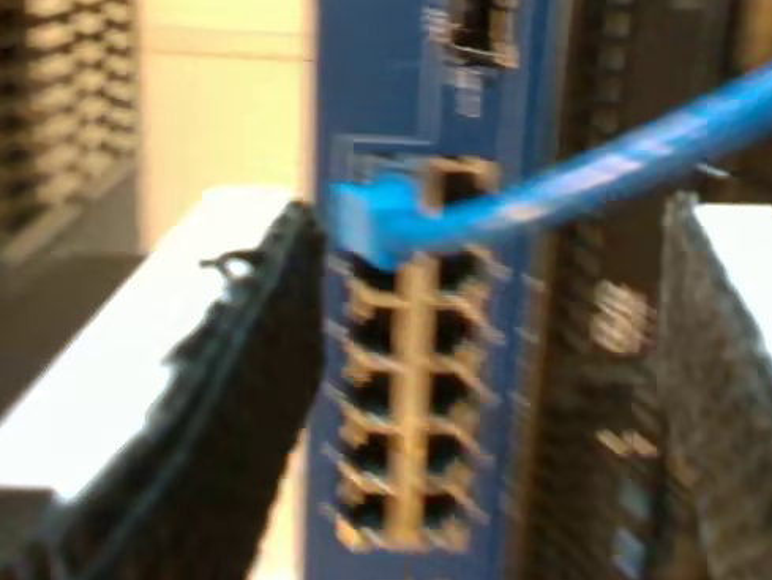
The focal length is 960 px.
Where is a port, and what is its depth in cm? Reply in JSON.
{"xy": [482, 0], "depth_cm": 17.0}
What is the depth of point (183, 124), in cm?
252.3
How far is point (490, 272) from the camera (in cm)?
18.7
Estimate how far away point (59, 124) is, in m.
0.434
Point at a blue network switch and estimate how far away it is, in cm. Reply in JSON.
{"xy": [439, 8], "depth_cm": 17.1}
